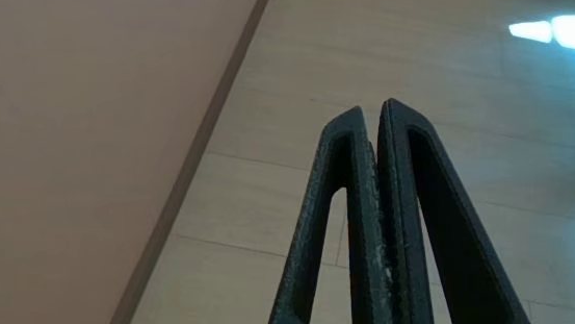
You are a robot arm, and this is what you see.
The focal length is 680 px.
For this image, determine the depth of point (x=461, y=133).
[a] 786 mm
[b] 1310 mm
b
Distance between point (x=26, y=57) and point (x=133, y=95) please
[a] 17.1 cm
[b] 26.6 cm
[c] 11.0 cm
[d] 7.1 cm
b
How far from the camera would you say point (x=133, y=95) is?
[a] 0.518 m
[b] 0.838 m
b
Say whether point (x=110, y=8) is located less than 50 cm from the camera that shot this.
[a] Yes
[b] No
b
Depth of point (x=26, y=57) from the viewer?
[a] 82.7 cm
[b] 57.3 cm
b
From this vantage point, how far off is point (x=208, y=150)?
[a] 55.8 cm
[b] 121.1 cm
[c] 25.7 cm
b
